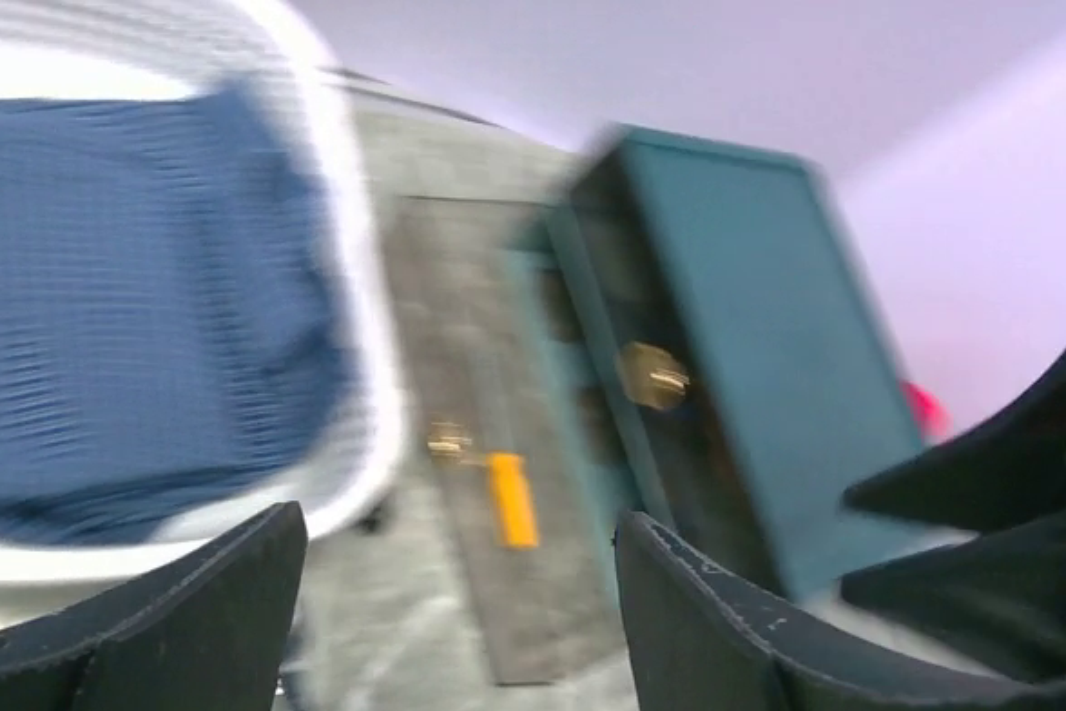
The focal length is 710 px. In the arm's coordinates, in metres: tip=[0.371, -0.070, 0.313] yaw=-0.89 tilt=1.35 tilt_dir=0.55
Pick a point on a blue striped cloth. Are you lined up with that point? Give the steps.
Blue striped cloth: pixel (129, 354)
Where the gripper would land if lowered vertically: (193, 669)
Error right in the picture ≈ -0.068 m
Error up in the picture ≈ 0.142 m
Picture right, in the arm's axes = (cos(yaw), sin(yaw)) = (cos(-0.89), sin(-0.89)) = (0.629, -0.777)
Picture up, in the arm's axes = (-sin(yaw), cos(yaw)) = (0.777, 0.629)
Move = error right * picture right + error up * picture up = -0.068 * (0.629, -0.777) + 0.142 * (0.777, 0.629) = (0.068, 0.142) m
Target = tip + move = (0.371, -0.070) + (0.068, 0.142) = (0.439, 0.072) m
Distance to move = sqrt(0.068^2 + 0.142^2) = 0.157 m
Lined up (within 0.02 m)? 0.157 >= 0.02, so no
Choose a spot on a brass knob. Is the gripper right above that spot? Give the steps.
Brass knob: pixel (657, 381)
Where the gripper would land if lowered vertically: (193, 669)
Error right in the picture ≈ 0.228 m
Error up in the picture ≈ 0.180 m
Picture right, in the arm's axes = (cos(yaw), sin(yaw)) = (cos(-0.89), sin(-0.89)) = (0.629, -0.777)
Picture up, in the arm's axes = (-sin(yaw), cos(yaw)) = (0.777, 0.629)
Move = error right * picture right + error up * picture up = 0.228 * (0.629, -0.777) + 0.180 * (0.777, 0.629) = (0.283, -0.064) m
Target = tip + move = (0.371, -0.070) + (0.283, -0.064) = (0.654, -0.134) m
Distance to move = sqrt(0.283^2 + (-0.064)^2) = 0.290 m
Lined up (within 0.02 m)? 0.290 >= 0.02, so no
